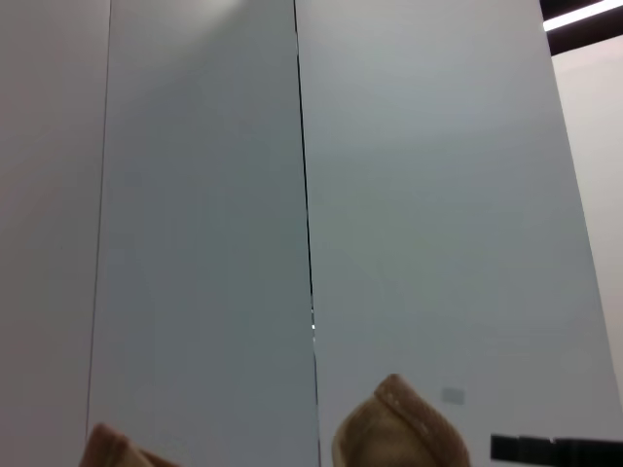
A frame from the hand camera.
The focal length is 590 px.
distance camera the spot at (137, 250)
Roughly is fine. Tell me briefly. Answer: 0.66 m.
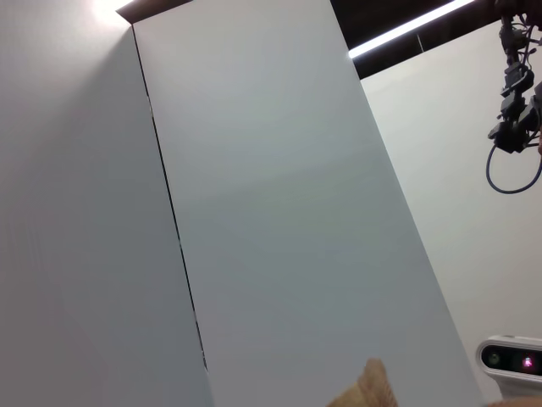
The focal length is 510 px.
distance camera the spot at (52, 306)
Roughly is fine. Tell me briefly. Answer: 0.62 m.
